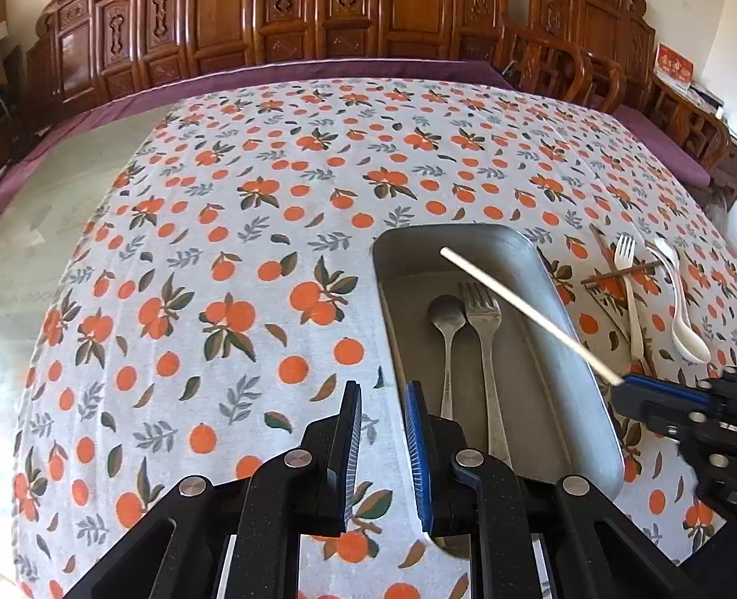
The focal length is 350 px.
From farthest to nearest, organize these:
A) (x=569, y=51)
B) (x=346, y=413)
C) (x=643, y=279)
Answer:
(x=569, y=51) → (x=643, y=279) → (x=346, y=413)

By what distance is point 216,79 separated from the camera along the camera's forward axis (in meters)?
0.91

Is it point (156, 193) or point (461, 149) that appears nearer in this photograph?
point (156, 193)

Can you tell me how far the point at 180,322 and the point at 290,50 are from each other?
117.1 centimetres

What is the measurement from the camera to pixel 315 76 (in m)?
0.87

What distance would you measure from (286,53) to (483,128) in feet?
3.09

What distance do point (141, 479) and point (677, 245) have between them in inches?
25.26

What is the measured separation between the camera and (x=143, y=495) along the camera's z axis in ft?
0.56

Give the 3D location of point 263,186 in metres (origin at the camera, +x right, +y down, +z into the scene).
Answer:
(-0.114, -0.122, 0.351)

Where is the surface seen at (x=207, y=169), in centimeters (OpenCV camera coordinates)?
(-20.1, -16.2, 37.7)

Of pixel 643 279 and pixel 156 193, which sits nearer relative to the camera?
pixel 643 279

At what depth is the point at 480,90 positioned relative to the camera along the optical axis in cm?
57.0

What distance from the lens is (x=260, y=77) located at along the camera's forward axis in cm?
88.8

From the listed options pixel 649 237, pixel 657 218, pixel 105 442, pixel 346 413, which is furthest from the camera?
pixel 657 218

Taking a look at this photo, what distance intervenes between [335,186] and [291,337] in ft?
0.60

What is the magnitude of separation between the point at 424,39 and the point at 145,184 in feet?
3.64

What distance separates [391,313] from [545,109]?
0.59 meters

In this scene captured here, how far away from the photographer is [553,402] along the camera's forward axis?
21.4 centimetres

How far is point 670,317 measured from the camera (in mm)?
266

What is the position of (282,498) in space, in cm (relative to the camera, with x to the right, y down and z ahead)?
(-1.9, 4.3, 6.5)

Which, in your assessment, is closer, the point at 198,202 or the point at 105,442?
the point at 105,442

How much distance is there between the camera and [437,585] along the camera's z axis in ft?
0.49

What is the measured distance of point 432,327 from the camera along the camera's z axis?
9.91 inches
